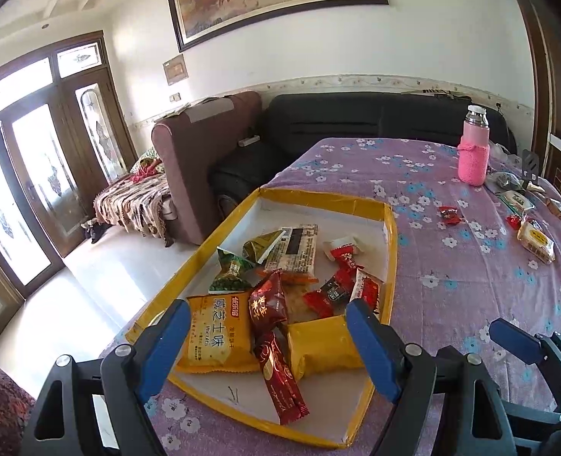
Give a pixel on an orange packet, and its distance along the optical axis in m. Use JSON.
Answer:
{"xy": [219, 334], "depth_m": 0.210}

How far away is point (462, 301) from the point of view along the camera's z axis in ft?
0.70

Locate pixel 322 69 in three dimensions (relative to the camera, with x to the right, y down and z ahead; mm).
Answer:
(330, -1203, 1486)

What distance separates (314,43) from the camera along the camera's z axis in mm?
1365

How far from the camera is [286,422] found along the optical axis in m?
0.14

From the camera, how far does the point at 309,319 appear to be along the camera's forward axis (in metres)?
0.23

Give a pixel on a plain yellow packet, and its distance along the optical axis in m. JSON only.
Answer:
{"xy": [320, 347], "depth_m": 0.183}

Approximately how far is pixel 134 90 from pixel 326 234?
3.17 meters

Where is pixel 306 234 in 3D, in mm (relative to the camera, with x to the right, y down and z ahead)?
(34, 9, 316)

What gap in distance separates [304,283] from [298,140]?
1.53 m

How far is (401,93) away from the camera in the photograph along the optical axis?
1.29 m

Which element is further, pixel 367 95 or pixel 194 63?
pixel 194 63

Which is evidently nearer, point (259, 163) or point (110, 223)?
point (259, 163)

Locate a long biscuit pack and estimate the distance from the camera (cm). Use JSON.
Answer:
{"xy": [293, 250], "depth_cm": 28.9}

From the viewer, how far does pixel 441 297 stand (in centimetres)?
22.8

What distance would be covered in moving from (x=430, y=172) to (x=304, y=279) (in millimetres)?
464

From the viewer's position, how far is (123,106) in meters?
2.39

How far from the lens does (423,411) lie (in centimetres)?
4.1

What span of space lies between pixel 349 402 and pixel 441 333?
0.12 meters

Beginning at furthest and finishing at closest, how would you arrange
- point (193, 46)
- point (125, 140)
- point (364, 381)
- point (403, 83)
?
point (125, 140) → point (193, 46) → point (403, 83) → point (364, 381)
